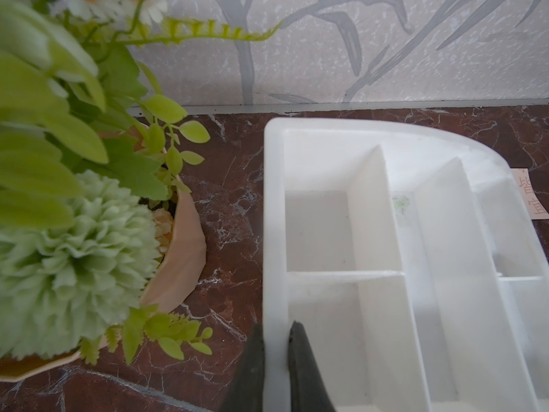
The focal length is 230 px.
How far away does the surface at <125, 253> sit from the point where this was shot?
I'd say 8.7 cm.
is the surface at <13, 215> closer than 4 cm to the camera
No
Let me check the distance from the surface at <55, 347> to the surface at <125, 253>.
I'd say 3.8 cm.
